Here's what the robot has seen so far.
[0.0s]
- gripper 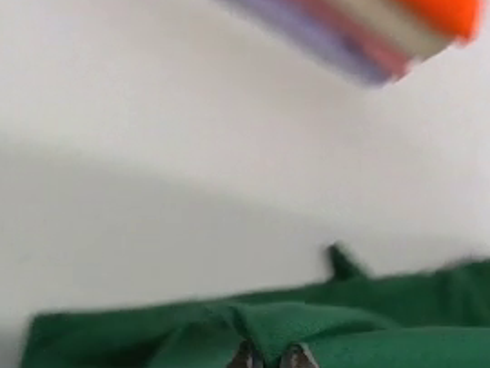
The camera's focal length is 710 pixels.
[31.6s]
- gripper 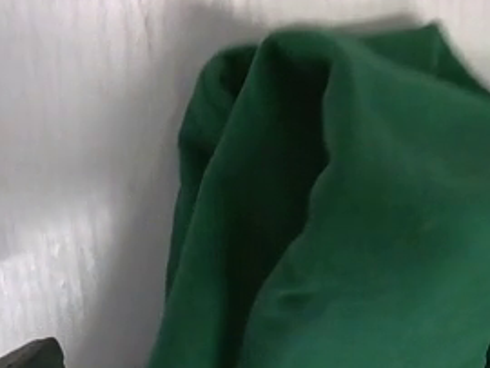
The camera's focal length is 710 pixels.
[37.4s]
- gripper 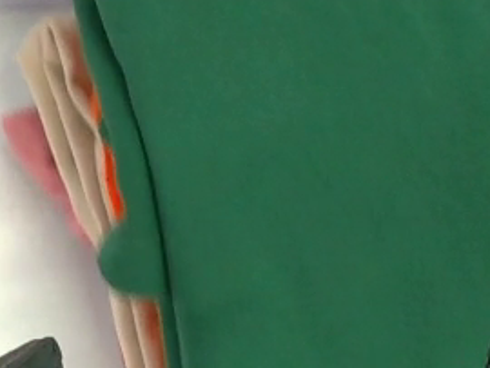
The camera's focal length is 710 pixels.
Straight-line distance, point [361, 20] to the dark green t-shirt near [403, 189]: 3 in.
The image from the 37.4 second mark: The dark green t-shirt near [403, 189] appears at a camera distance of 11 in.
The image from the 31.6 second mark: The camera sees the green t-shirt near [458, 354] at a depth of 8 in.
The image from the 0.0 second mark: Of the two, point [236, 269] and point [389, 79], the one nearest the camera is point [236, 269].
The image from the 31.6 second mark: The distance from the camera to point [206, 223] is 7 in.
